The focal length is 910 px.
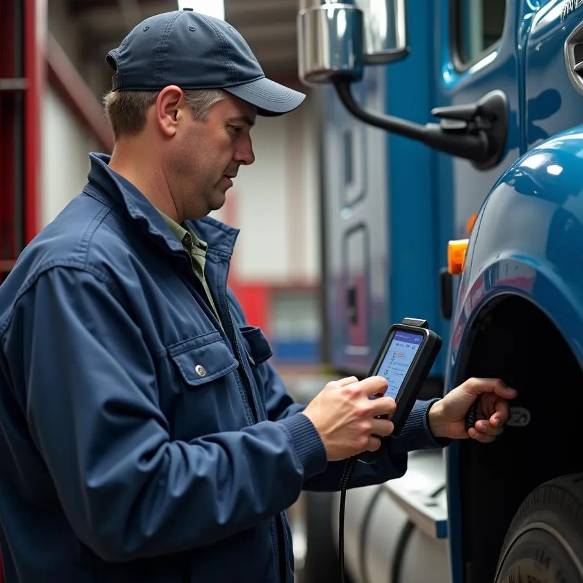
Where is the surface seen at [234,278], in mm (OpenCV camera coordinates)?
(-813, -185, 12890)

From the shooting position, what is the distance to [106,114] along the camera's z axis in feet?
4.80

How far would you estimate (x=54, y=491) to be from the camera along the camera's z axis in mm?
1256

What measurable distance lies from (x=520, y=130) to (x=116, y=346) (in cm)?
85

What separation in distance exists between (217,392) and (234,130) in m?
0.41

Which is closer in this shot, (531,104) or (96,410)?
(96,410)

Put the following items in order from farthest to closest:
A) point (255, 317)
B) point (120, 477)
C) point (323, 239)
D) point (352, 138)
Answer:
1. point (255, 317)
2. point (323, 239)
3. point (352, 138)
4. point (120, 477)

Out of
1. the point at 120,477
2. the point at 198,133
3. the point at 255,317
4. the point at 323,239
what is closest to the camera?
the point at 120,477

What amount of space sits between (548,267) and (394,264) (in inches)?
58.8

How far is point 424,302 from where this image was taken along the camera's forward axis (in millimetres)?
2526

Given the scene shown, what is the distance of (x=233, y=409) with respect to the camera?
134 centimetres

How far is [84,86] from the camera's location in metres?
9.88

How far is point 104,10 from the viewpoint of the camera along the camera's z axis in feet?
34.8

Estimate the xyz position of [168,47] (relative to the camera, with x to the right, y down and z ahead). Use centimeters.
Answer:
(-18, -36, 135)

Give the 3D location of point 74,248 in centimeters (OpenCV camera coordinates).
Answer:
(-29, -6, 120)

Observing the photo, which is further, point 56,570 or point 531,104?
point 531,104

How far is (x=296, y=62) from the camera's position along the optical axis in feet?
40.1

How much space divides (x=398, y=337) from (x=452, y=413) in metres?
0.15

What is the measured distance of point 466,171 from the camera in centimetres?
196

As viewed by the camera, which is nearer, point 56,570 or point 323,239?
point 56,570

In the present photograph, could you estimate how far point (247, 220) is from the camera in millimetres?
13559

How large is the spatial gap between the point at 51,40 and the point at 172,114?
714 cm

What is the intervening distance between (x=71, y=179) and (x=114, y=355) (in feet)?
27.5
